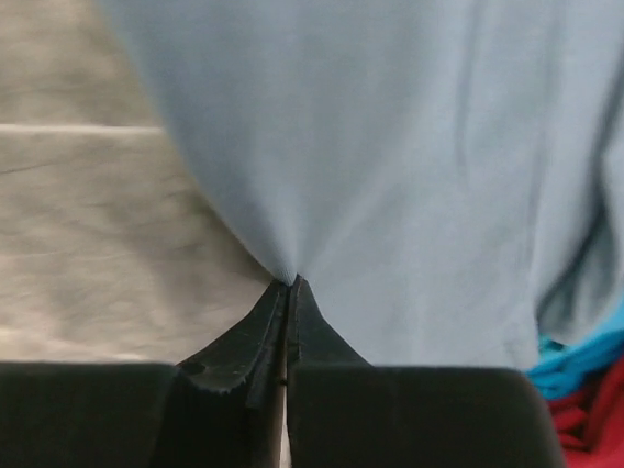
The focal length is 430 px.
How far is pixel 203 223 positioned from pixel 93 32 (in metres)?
0.055

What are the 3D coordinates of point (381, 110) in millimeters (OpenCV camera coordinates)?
(20, -35, 123)

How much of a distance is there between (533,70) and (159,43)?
0.116 meters

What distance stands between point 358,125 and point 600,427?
254mm

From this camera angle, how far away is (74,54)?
0.281ft

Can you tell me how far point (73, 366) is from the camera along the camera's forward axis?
3.4 cm

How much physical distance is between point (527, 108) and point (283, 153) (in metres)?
0.089

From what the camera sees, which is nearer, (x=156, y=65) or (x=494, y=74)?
(x=156, y=65)

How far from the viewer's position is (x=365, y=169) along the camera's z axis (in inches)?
5.27

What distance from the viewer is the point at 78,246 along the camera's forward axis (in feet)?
0.367

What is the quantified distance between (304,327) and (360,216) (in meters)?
0.059

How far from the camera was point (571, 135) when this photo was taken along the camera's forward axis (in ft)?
0.541

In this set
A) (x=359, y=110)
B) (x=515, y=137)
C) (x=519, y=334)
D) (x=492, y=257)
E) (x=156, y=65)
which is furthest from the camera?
(x=519, y=334)

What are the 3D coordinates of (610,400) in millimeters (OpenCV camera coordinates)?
(180, 100, 260)

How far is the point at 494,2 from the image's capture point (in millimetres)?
119

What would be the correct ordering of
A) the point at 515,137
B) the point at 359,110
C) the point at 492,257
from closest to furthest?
the point at 359,110 → the point at 515,137 → the point at 492,257

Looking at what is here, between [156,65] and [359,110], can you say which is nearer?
[156,65]

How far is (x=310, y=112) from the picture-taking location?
0.116m

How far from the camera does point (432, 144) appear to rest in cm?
13.9

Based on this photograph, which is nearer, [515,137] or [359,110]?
[359,110]

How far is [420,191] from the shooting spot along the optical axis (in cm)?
15.1

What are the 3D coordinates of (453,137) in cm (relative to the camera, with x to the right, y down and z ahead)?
(4.6, -3.2, 14.3)

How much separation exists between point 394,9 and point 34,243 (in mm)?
107
